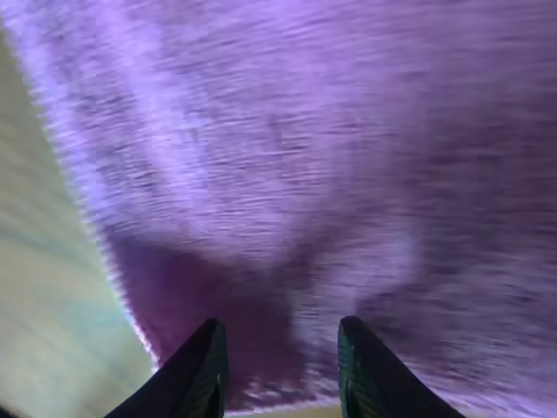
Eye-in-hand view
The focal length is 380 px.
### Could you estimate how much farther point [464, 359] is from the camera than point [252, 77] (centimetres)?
about 2.1 centimetres

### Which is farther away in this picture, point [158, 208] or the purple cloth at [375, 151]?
point [158, 208]

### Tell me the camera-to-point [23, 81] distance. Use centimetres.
about 9.2 centimetres

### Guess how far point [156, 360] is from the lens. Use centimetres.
about 13.7 centimetres

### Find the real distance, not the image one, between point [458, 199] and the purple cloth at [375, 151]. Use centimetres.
about 2.0 centimetres

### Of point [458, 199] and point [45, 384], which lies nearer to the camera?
point [458, 199]

